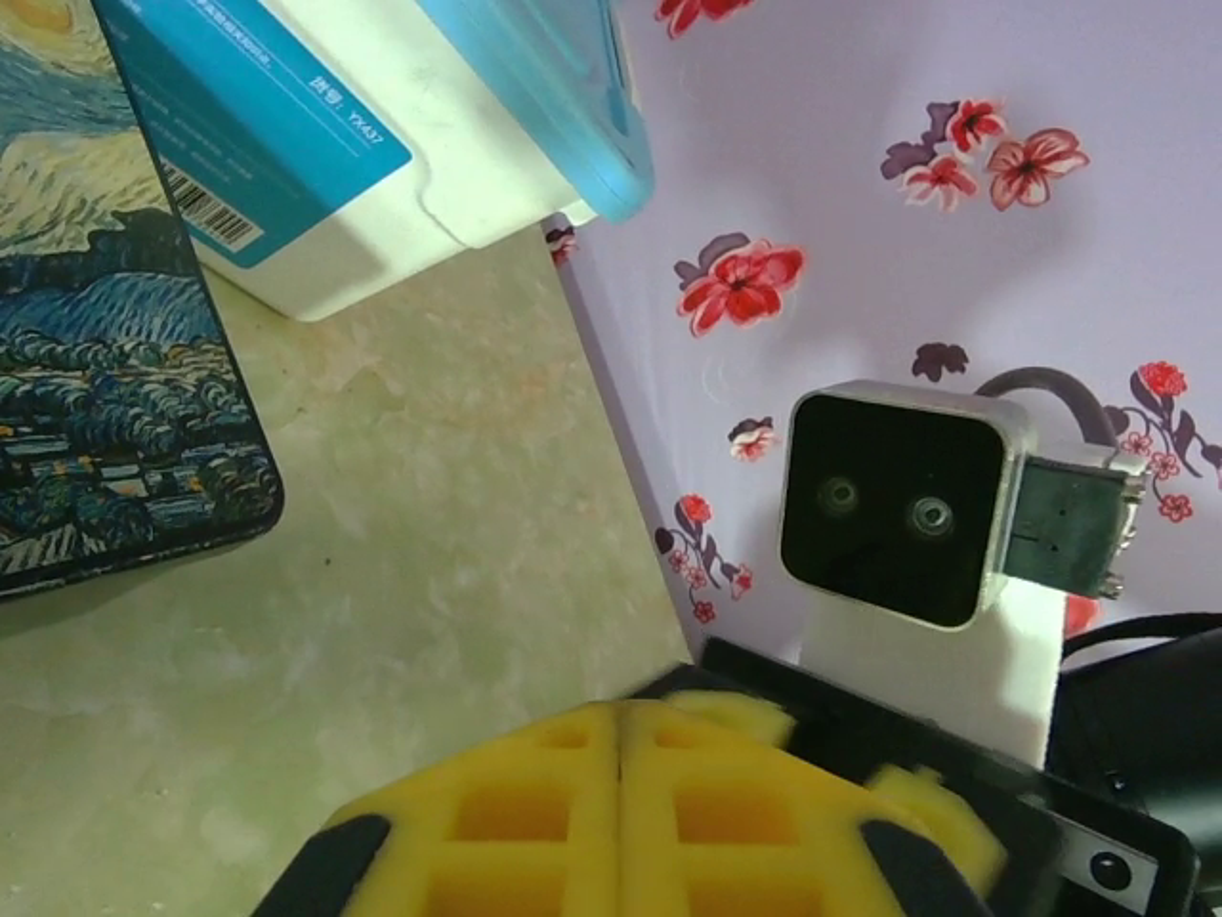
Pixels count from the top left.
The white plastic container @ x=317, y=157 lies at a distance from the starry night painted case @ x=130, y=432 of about 14.4 cm.
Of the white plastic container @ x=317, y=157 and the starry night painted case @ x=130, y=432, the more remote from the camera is the white plastic container.
